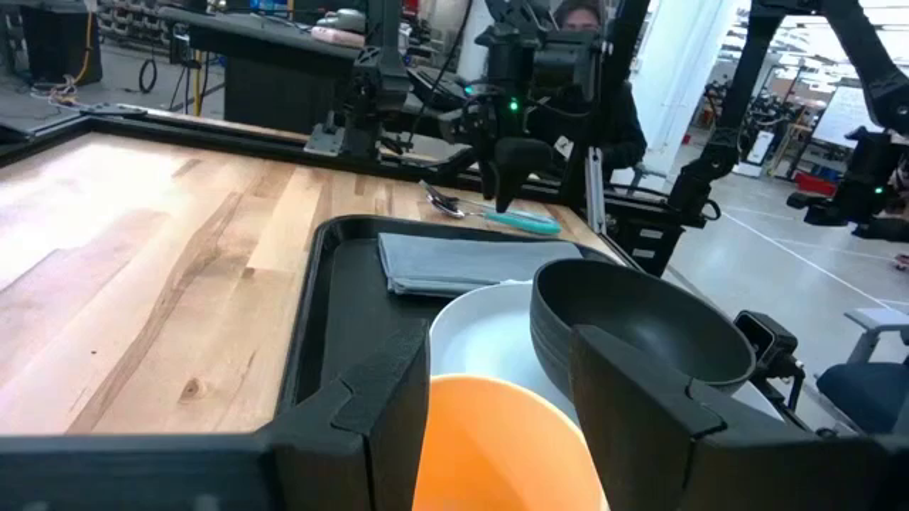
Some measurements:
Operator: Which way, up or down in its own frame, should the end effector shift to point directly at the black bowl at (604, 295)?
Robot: Down
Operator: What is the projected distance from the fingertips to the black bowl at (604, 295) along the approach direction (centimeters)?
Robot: 25.9 cm
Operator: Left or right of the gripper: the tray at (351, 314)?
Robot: Left
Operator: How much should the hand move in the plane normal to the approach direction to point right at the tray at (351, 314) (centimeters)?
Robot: Left: 10.3 cm, down: 12.4 cm
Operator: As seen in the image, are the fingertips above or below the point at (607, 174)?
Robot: Below
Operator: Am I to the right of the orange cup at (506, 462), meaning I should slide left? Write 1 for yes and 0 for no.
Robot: 0
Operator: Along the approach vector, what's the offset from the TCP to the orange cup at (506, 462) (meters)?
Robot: 0.075 m
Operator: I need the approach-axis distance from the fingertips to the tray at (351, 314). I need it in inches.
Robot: 10.2 in
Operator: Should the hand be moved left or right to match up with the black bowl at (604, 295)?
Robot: Right
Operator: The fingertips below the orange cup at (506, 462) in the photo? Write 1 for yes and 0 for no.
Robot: 0
